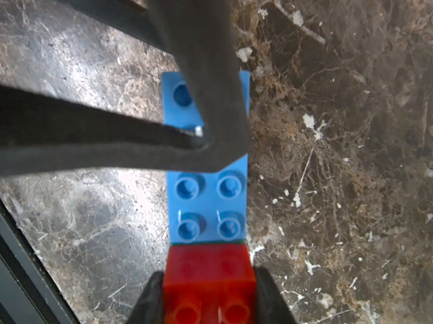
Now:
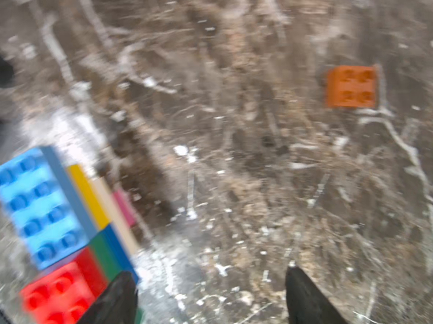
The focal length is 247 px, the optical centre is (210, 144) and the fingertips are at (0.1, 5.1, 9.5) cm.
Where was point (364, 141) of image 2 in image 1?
out of view
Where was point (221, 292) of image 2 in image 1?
[302, 290]
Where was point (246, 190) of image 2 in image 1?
[367, 187]
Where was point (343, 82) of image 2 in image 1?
out of view
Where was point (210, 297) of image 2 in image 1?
[288, 292]
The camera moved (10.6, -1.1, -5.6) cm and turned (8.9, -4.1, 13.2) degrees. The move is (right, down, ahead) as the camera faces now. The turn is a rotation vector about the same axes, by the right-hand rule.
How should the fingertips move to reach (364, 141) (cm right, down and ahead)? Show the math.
In image 1: out of view, so can't triangulate
Depth by eye ≈ 23.1 cm
Right of the camera = (x − centre x) × depth ÷ focal length = (364 − 210) × 23.1 ÷ 247 = 14.4 cm
Down from the camera = (y − centre y) × depth ÷ focal length = (141 − 144) × 23.1 ÷ 247 = -0.3 cm
From the fingertips = (right, down, depth) − fingertips = (14.4, -0.3, 23.1) − (0.1, 5.1, 9.5) = (14.3, -5.4, 13.6) cm
Between the fingers? no
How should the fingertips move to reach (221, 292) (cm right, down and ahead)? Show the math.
In image 1: (302, 290)
Lens distortion: small
Without the rotation = (302, 290) rotated by (-8.9, 4.1, -13.2) degrees = (375, 322)
Disparity in x = 375 − 221 = 154 px
Pixels from centre = 375 − 210 = 165 px
Depth = (focal length × move right − pixels from centre × move ahead) ÷ disparity = (247 × 10.6 − 165 × (-5.6)) ÷ 154 = (2618.2 − (-924)) ÷ 154 = 3542.2 ÷ 154 = 23.0 cm
Right of the camera ≈ 1.1 cm
Down from the camera ≈ 13.0 cm
From the fingertips = (right, down, depth) − fingertips = (1.1, 13.0, 23.0) − (0.1, 5.1, 9.5) = (1.0, 7.9, 13.5) cm
Between the fingers? no
